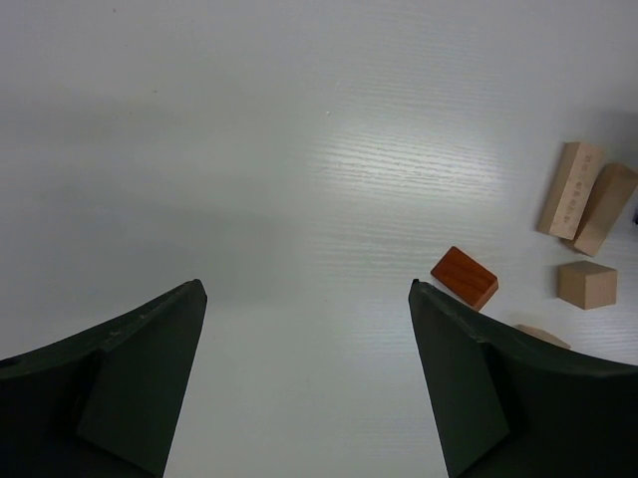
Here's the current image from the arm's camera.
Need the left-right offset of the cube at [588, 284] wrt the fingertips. Right 21.9 centimeters
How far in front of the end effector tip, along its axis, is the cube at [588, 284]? About 8.7 centimeters
